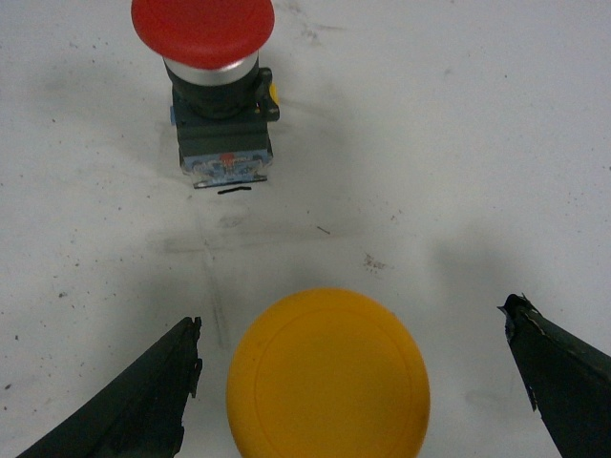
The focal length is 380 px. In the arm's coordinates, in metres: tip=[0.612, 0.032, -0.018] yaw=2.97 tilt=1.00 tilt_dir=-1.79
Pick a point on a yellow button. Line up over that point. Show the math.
Yellow button: pixel (327, 381)
Where the gripper would land: (335, 318)
Error right in the image ~ -0.006 m
Error up in the image ~ -0.018 m
Image right, in the arm's axes = (cos(yaw), sin(yaw)) = (cos(2.97), sin(2.97)) = (-0.985, 0.171)
Image up, in the arm's axes = (-sin(yaw), cos(yaw)) = (-0.171, -0.985)
Move = error right * image right + error up * image up = -0.006 * (-0.985, 0.171) + (-0.018) * (-0.171, -0.985) = (0.009, 0.017) m
Target = tip + move = (0.612, 0.032) + (0.009, 0.017) = (0.621, 0.049) m
Length of the move = sqrt(0.009**2 + 0.017**2) = 0.019 m
Lined up to begin with (within 0.02 m)? 0.019 < 0.02, so yes
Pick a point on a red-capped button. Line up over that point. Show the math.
Red-capped button: pixel (200, 33)
Where the gripper would land: (335, 318)
Error right in the image ~ -0.040 m
Error up in the image ~ 0.066 m
Image right, in the arm's axes = (cos(yaw), sin(yaw)) = (cos(2.97), sin(2.97)) = (-0.985, 0.171)
Image up, in the arm's axes = (-sin(yaw), cos(yaw)) = (-0.171, -0.985)
Move = error right * image right + error up * image up = -0.040 * (-0.985, 0.171) + 0.066 * (-0.171, -0.985) = (0.028, -0.072) m
Target = tip + move = (0.612, 0.032) + (0.028, -0.072) = (0.640, -0.040) m
Length of the move = sqrt(0.028**2 + (-0.072)**2) = 0.077 m
Lined up to begin with (within 0.02 m)? 0.077 >= 0.02, so no
